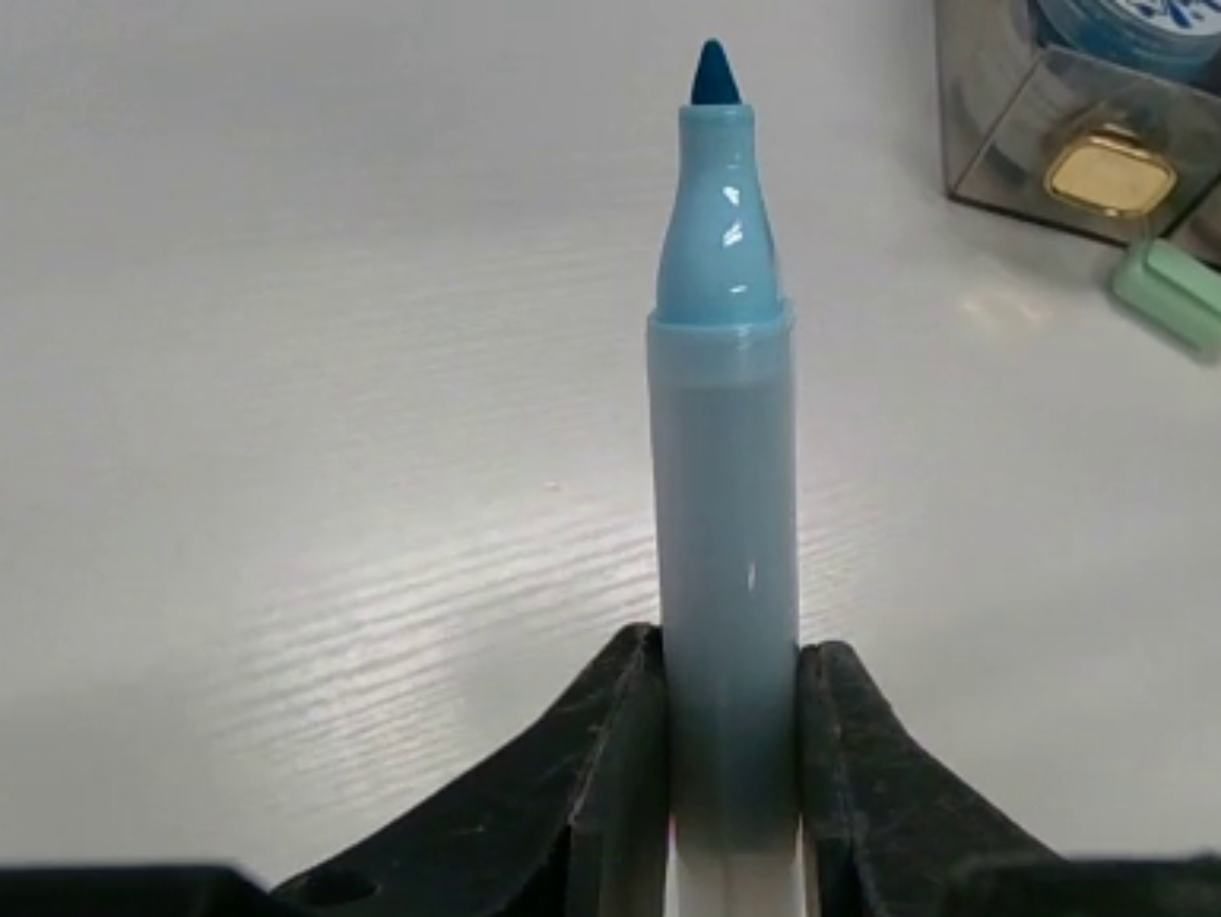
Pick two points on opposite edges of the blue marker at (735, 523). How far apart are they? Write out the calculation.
True size ~ 1.5 cm
Endpoints: (658, 525), (794, 522)
Size in pixels = sqrt((794 - 658)**2 + (525 - 522)**2) = 136 px
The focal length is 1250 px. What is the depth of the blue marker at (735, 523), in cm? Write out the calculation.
Distance = focal length * true size / size in pixels = 1250 * 1.5 / 136 = 13.8 cm
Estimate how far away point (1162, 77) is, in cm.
37.3
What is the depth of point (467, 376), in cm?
31.2
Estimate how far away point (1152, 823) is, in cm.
32.1
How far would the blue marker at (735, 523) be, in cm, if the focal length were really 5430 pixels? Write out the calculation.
Distance = focal length * true size / size in pixels = 5430 * 1.5 / 136 = 59.9 cm
